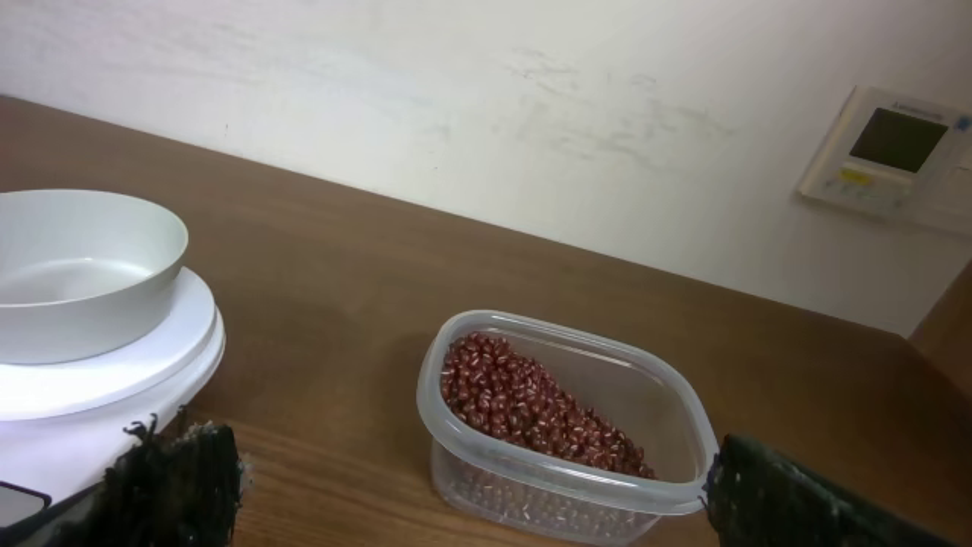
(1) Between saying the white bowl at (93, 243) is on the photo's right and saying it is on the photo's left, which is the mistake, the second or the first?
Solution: the first
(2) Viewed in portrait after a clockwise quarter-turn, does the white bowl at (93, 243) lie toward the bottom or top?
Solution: top
